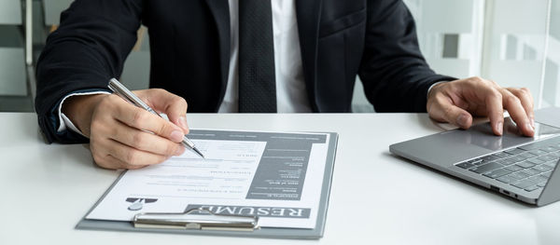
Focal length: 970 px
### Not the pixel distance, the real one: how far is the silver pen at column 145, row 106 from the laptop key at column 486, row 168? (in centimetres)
I'd say 35.3 centimeters.

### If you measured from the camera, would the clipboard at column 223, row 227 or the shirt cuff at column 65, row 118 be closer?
Looks like the clipboard.

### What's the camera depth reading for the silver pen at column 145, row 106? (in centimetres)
The depth is 101.0 centimeters.

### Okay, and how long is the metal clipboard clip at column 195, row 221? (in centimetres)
close to 10.9 centimeters

